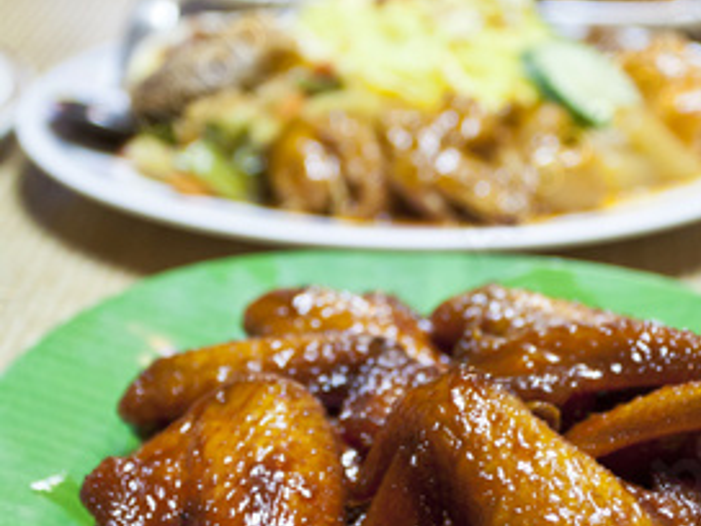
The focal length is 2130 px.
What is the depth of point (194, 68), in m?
0.770
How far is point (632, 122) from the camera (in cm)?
75.2
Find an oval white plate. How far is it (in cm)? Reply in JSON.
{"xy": [643, 215], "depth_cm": 68.8}
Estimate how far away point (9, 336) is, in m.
0.653
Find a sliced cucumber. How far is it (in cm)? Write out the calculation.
Position in the image: (581, 81)
Edges: (527, 52), (635, 104)
Apparent size = √((635 − 527)² + (104 − 52)²) = 120 px
Actual size ≈ 4.3 cm
Depth = focal length × actual size ÷ apparent size = 2130 × 4.3 ÷ 120 = 76.3 cm
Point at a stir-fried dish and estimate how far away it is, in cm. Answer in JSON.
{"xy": [421, 107], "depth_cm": 75.9}
